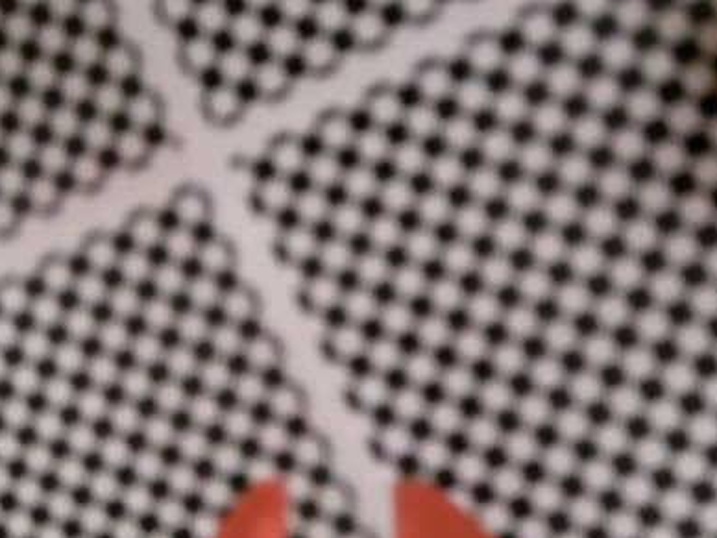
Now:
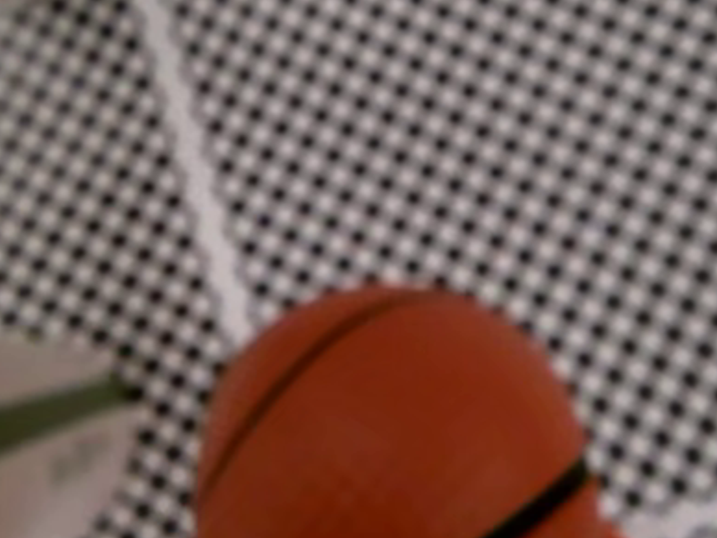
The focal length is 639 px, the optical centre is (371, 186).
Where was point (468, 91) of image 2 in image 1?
out of view
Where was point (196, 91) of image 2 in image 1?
out of view
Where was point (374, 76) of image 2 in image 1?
out of view
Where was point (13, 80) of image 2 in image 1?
out of view
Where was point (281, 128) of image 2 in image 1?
out of view
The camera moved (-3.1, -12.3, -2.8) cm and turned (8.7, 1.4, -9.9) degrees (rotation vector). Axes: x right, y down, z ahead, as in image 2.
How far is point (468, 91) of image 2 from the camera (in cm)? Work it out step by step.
In image 1: out of view, so can't triangulate
Estimated depth ≈ 19.4 cm
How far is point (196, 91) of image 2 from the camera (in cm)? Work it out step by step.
In image 1: out of view, so can't triangulate
Estimated depth ≈ 19.9 cm
